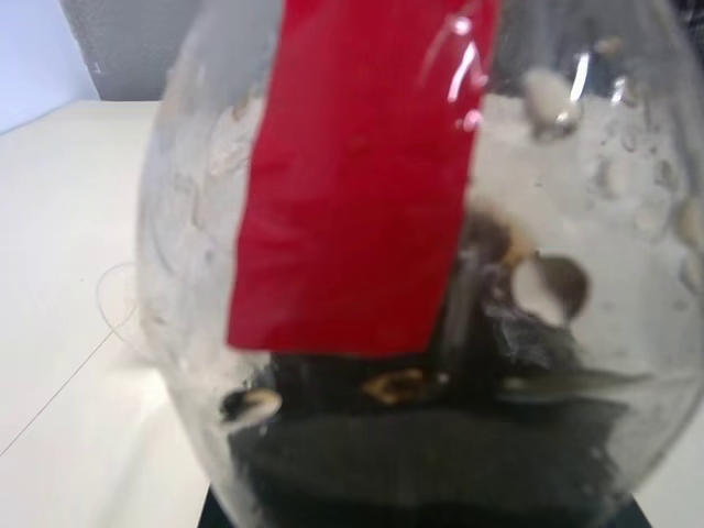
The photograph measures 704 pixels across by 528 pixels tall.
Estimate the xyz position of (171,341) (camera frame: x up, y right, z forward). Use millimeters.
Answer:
(-23, -56, 134)

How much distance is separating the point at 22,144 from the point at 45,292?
14.89 inches

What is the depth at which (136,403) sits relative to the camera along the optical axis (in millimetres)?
222

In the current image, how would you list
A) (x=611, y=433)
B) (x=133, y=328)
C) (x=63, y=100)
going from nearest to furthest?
(x=611, y=433)
(x=133, y=328)
(x=63, y=100)

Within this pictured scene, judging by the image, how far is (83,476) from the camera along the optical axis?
0.192m

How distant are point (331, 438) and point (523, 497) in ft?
0.119

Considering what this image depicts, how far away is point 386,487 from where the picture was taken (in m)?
0.075

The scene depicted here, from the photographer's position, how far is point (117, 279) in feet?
1.011

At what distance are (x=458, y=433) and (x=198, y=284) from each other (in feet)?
0.304

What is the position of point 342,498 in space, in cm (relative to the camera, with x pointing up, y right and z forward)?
(-4.0, -0.1, 7.4)

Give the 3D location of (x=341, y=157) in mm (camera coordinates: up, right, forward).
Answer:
(33, -3, 132)

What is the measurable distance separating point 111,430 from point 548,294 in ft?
0.678

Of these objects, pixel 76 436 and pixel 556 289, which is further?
pixel 76 436

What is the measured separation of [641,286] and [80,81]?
817 millimetres

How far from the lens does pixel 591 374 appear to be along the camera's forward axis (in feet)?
0.352

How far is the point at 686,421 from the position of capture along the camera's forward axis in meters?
0.111

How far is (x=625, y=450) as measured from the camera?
0.103 metres

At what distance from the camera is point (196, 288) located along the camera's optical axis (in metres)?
0.137

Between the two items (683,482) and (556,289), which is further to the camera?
(683,482)

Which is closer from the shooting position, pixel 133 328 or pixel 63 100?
pixel 133 328

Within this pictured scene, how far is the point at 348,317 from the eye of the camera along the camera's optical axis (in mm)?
117

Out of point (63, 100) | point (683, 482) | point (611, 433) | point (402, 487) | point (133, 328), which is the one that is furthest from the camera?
point (63, 100)

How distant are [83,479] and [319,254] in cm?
16.3
